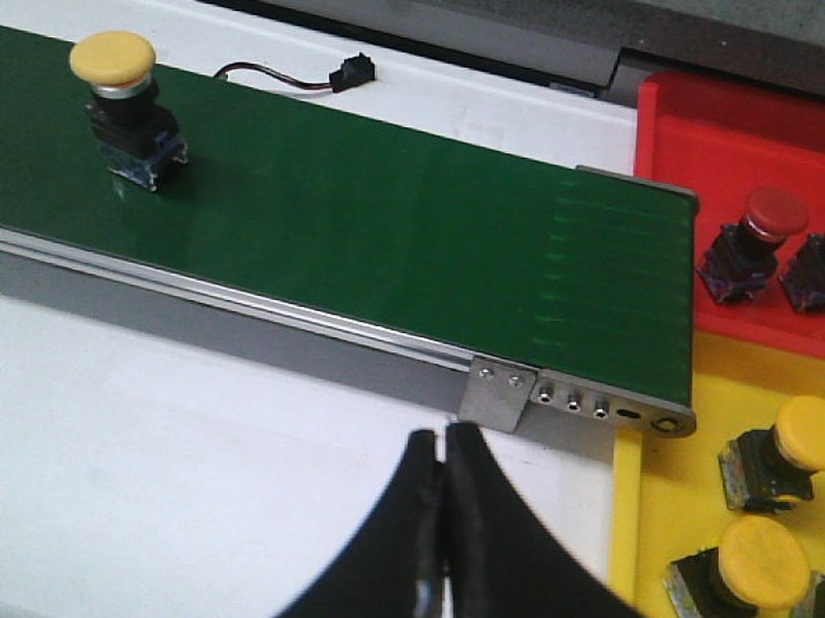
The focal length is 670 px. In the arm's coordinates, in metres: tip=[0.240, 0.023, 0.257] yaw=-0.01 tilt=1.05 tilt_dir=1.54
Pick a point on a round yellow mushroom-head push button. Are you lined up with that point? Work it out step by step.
Round yellow mushroom-head push button: at (816, 434)
Spot straight below the gripper: below the image
Offset right in the image: about 0.182 m
Offset up in the image: about 0.102 m
Image right, in the arm's axes = (cos(yaw), sin(yaw)) = (cos(-0.01), sin(-0.01)) = (1.000, -0.010)
Image up, in the arm's axes = (-sin(yaw), cos(yaw)) = (0.010, 1.000)
Move = offset right * image right + offset up * image up = 0.182 * (1.000, -0.010) + 0.102 * (0.010, 1.000) = (0.183, 0.100) m
Target = tip + move = (0.240, 0.023) + (0.183, 0.100) = (0.423, 0.123) m
Length of the move = sqrt(0.183^2 + 0.100^2) = 0.209 m
Lined up (within 0.02 m)? 0.209 >= 0.02, so no
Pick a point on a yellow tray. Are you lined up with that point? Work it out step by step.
Yellow tray: at (670, 513)
Spot straight below the gripper: below the image
Offset right in the image: about 0.130 m
Offset up in the image: about 0.092 m
Image right, in the arm's axes = (cos(yaw), sin(yaw)) = (cos(-0.01), sin(-0.01)) = (1.000, -0.010)
Image up, in the arm's axes = (-sin(yaw), cos(yaw)) = (0.010, 1.000)
Move = offset right * image right + offset up * image up = 0.130 * (1.000, -0.010) + 0.092 * (0.010, 1.000) = (0.131, 0.091) m
Target = tip + move = (0.240, 0.023) + (0.131, 0.091) = (0.371, 0.114) m
Length of the move = sqrt(0.131^2 + 0.091^2) = 0.160 m
Lined up (within 0.02 m)? 0.160 >= 0.02, so no
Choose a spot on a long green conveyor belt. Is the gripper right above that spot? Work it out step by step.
Long green conveyor belt: at (434, 248)
Spot straight below the gripper: below the image
Offset right in the image: about 0.001 m
Offset up in the image: about 0.212 m
Image right, in the arm's axes = (cos(yaw), sin(yaw)) = (cos(-0.01), sin(-0.01)) = (1.000, -0.010)
Image up, in the arm's axes = (-sin(yaw), cos(yaw)) = (0.010, 1.000)
Move = offset right * image right + offset up * image up = 0.001 * (1.000, -0.010) + 0.212 * (0.010, 1.000) = (0.003, 0.212) m
Target = tip + move = (0.240, 0.023) + (0.003, 0.212) = (0.243, 0.235) m
Length of the move = sqrt(0.003^2 + 0.212^2) = 0.212 m
Lined up (within 0.02 m)? 0.212 >= 0.02, so no
